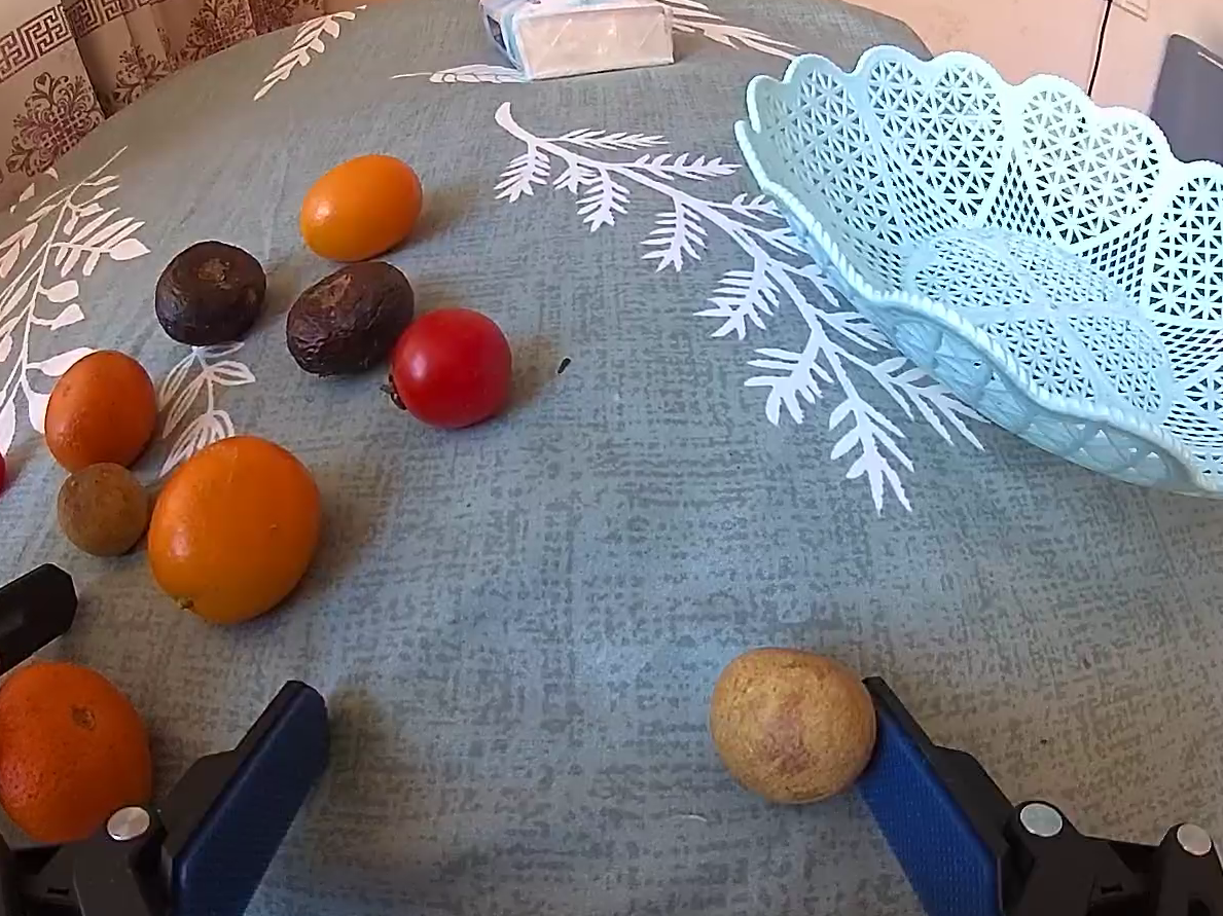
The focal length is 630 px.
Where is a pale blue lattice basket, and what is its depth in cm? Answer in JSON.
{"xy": [1100, 291], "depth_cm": 16.0}
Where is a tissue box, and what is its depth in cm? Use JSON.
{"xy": [551, 35], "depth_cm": 27.8}
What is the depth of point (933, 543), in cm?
12.6
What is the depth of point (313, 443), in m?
0.157
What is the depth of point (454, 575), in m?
0.130
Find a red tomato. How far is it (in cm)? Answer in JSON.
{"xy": [448, 365], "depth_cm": 14.0}
